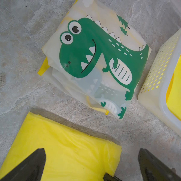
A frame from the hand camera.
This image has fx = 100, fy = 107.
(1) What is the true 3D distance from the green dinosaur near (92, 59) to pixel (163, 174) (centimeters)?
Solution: 18.8cm
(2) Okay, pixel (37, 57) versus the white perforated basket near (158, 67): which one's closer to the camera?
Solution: pixel (37, 57)
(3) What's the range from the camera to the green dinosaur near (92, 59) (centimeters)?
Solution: 20.9cm
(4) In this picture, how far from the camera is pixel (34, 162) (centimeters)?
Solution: 7.6cm
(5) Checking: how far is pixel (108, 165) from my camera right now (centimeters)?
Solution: 24.1cm
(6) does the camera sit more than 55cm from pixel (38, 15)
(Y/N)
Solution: N
